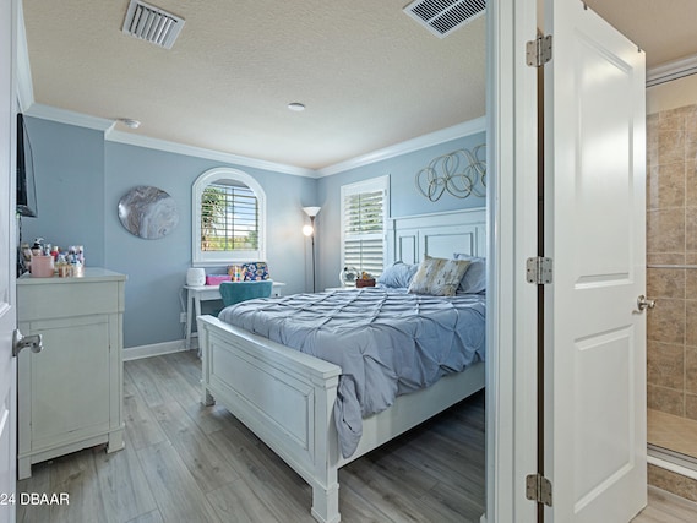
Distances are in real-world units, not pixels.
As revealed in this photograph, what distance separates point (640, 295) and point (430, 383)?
1.12 metres

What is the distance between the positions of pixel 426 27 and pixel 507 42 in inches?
40.7

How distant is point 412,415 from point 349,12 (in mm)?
2275

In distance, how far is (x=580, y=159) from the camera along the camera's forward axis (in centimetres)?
138

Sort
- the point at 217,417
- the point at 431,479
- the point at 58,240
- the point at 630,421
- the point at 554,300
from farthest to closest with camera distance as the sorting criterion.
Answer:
1. the point at 58,240
2. the point at 217,417
3. the point at 431,479
4. the point at 630,421
5. the point at 554,300

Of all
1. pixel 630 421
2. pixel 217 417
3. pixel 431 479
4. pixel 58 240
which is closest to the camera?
pixel 630 421

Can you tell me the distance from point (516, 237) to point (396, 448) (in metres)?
1.55

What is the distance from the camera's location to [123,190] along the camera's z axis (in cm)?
414

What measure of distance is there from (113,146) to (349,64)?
2967mm

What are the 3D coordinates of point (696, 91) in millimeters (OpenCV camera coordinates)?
(2209, -1080, 2248)

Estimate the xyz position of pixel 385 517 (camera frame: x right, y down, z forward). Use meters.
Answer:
(0.17, 1.16, 1.66)

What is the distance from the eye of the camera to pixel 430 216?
4103 mm

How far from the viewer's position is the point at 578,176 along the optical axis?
4.50ft

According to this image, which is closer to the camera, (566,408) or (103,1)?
(566,408)

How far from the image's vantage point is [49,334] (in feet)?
6.84

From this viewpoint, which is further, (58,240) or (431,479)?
(58,240)

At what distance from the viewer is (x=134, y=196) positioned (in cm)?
418

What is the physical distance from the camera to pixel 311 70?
2.66 meters

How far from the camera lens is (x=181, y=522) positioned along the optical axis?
1.66m

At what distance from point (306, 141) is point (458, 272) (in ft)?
7.78

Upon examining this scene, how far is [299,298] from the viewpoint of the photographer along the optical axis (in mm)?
3104

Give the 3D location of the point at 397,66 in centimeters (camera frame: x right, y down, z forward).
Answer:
(35, -139, 261)

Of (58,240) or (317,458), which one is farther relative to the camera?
(58,240)
